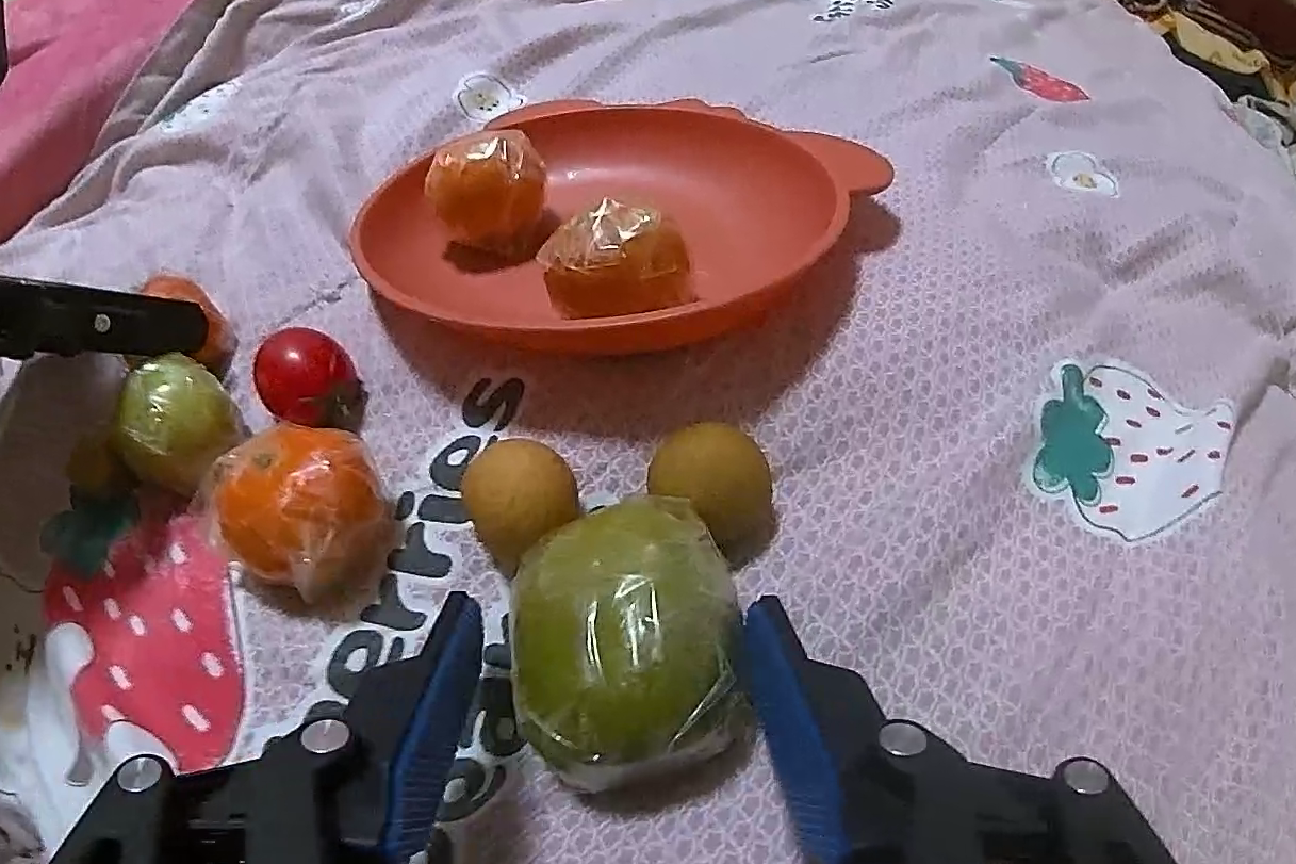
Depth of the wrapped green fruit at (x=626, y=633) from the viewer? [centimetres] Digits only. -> 10.1
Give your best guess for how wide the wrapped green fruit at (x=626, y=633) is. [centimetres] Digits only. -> 3.9
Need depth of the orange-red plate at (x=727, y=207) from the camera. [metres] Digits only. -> 0.196
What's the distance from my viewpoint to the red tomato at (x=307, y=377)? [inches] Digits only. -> 6.4
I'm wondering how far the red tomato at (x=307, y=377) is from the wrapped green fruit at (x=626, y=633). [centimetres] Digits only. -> 11.6
